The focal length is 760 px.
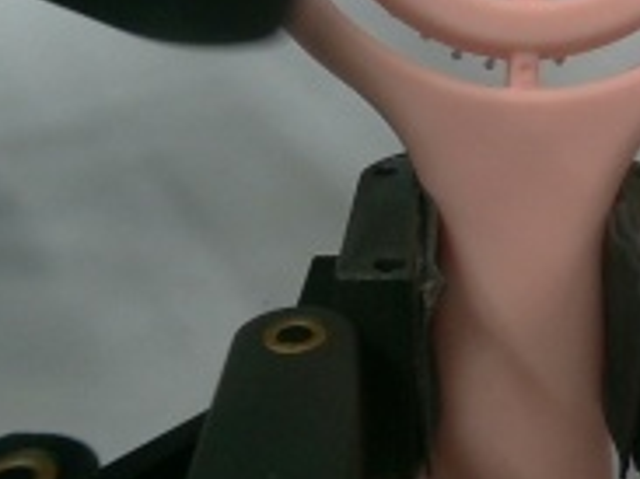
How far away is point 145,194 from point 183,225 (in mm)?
20

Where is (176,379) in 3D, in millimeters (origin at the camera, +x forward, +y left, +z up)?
(215, 37, -37)

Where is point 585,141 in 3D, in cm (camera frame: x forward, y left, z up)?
(7.0, -2.5, 0.9)

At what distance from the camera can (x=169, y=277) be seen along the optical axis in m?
0.236

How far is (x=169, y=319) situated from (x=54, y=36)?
0.149 meters

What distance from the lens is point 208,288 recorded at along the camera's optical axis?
0.759 ft

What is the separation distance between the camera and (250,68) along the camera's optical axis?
0.286 m

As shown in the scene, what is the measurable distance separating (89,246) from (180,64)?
8.3 cm

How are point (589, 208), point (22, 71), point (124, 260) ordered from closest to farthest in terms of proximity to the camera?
point (589, 208)
point (124, 260)
point (22, 71)

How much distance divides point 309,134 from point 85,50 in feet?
0.341

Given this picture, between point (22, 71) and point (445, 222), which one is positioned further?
point (22, 71)

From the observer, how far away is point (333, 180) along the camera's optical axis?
247 mm

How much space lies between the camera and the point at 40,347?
22.9cm

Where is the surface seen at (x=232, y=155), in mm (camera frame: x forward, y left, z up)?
(261, 28, 29)

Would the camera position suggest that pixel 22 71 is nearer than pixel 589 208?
No

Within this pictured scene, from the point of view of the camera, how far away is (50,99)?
0.291 metres

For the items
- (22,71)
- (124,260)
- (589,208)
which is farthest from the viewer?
(22,71)

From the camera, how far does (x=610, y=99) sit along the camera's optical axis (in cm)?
6.9

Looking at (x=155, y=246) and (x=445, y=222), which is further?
(x=155, y=246)

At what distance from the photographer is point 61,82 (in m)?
0.296

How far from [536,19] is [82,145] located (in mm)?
232

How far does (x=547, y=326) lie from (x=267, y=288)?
0.158 meters

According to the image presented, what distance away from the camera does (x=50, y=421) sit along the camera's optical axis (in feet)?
0.705
